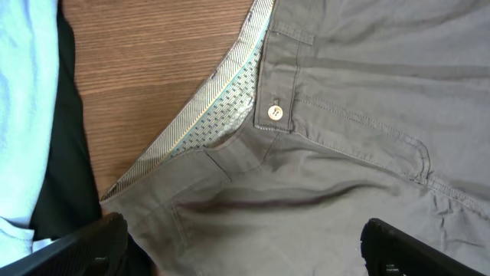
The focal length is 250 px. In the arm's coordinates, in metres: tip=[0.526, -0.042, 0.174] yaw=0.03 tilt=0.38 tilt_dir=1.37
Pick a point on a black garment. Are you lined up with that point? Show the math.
Black garment: pixel (66, 210)
Where the gripper would land: (230, 155)
Gap right in the image ≈ -0.164 m
Gap up in the image ≈ -0.052 m
Image right, in the arm's axes = (cos(yaw), sin(yaw)) = (cos(0.03), sin(0.03)) = (1.000, 0.030)
Image up, in the arm's axes = (-sin(yaw), cos(yaw)) = (-0.030, 1.000)
Move = gap right × image right + gap up × image up = -0.164 × (1.000, 0.030) + (-0.052) × (-0.030, 1.000) = (-0.162, -0.057) m
Goal = tip + move = (0.526, -0.042) + (-0.162, -0.057) = (0.364, -0.099) m
Length of the move = √((-0.162)² + (-0.057)²) = 0.172 m
Lined up (within 0.02 m)? 0.172 ≥ 0.02, so no
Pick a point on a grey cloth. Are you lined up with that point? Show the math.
Grey cloth: pixel (254, 207)
Where the gripper would land: (230, 155)
Gap right in the image ≈ 0.027 m
Gap up in the image ≈ -0.058 m
Image right, in the arm's axes = (cos(yaw), sin(yaw)) = (cos(0.03), sin(0.03)) = (1.000, 0.030)
Image up, in the arm's axes = (-sin(yaw), cos(yaw)) = (-0.030, 1.000)
Move = gap right × image right + gap up × image up = 0.027 × (1.000, 0.030) + (-0.058) × (-0.030, 1.000) = (0.029, -0.057) m
Goal = tip + move = (0.526, -0.042) + (0.029, -0.057) = (0.555, -0.099) m
Length of the move = √(0.029² + (-0.057)²) = 0.064 m
Lined up (within 0.02 m)? 0.064 ≥ 0.02, so no
